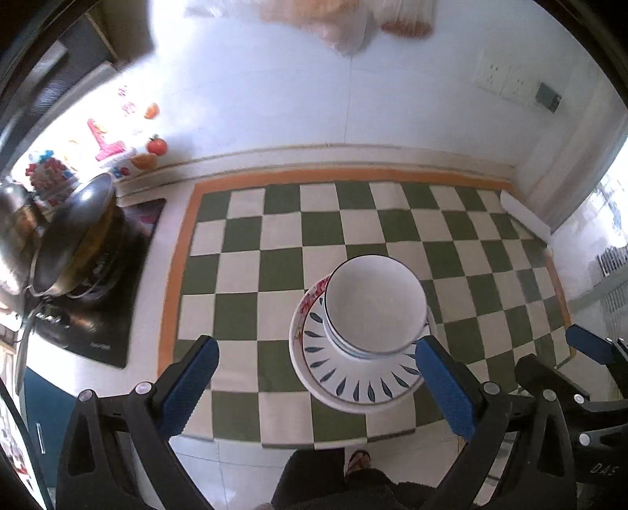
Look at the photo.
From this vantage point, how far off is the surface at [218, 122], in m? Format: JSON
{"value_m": 0.410}

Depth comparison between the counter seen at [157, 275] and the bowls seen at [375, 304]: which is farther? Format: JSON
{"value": "counter"}

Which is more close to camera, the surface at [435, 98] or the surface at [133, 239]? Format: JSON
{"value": "surface at [435, 98]"}

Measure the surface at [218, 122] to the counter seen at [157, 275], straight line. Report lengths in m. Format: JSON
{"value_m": 0.332}

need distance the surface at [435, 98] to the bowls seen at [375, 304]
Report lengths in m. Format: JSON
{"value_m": 0.450}

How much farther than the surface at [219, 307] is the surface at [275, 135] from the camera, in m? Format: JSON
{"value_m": 0.096}

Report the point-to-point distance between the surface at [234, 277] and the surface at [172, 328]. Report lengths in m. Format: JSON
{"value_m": 0.142}

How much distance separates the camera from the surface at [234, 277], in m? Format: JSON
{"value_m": 0.390}

